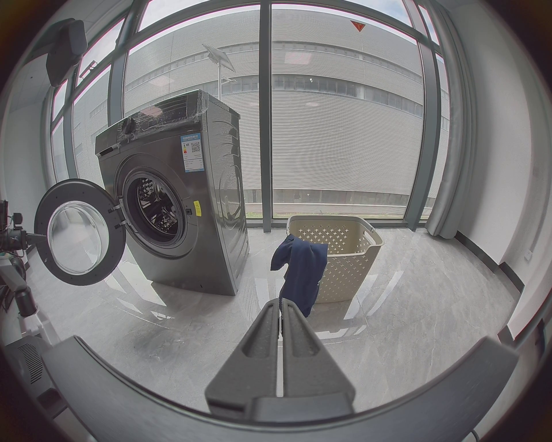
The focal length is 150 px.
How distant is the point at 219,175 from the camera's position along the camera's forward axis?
499 millimetres

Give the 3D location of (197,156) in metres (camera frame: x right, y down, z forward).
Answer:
(-0.234, -0.190, 0.390)

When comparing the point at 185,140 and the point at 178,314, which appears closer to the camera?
the point at 185,140

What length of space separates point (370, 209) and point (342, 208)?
1.017 ft

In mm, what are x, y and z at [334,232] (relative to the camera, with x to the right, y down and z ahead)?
(303, 63, 752)

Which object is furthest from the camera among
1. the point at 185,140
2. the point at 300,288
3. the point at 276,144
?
the point at 276,144

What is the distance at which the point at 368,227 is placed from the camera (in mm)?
636

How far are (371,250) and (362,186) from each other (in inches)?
36.77

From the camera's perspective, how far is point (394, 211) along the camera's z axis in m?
1.340

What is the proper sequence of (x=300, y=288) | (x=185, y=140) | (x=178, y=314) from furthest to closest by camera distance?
(x=178, y=314) > (x=300, y=288) > (x=185, y=140)

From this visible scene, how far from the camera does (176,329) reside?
506 millimetres

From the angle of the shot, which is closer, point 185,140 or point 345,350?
point 185,140

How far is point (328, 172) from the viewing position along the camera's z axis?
1.177 m

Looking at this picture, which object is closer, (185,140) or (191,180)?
(185,140)

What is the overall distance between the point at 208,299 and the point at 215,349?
0.265 meters

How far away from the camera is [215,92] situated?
86.0 cm

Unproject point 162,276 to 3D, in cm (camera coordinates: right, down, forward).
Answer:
(-62.7, 30.6, 66.8)

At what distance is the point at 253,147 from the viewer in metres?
1.054

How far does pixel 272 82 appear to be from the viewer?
0.860 m

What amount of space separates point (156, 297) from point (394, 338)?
47.34 inches

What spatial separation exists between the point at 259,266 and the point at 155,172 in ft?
2.396

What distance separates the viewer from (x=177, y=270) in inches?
24.79

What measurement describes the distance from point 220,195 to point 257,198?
0.718m
